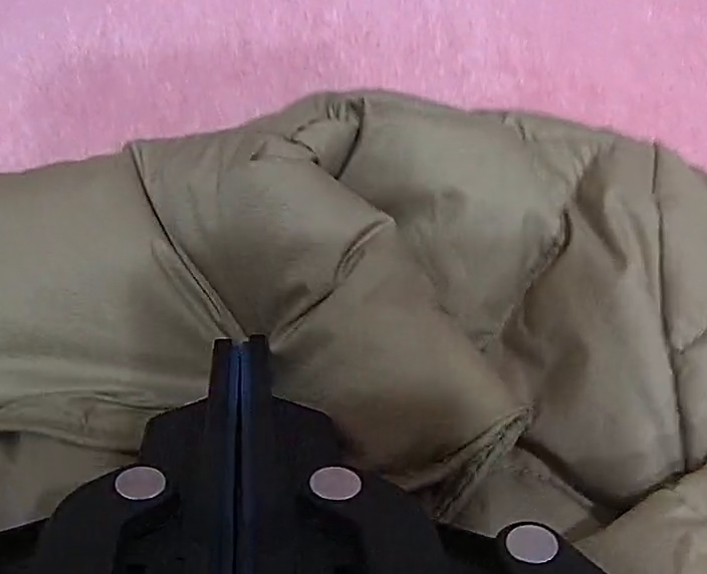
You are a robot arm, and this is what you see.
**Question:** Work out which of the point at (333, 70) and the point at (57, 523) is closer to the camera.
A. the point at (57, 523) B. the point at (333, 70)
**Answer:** A

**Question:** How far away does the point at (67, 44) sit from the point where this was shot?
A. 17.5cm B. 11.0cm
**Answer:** A

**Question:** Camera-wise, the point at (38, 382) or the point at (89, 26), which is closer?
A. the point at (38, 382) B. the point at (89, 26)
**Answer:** A

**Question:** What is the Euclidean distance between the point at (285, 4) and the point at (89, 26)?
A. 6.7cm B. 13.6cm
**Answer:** A

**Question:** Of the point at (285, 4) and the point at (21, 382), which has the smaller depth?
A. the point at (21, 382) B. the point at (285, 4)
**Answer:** A

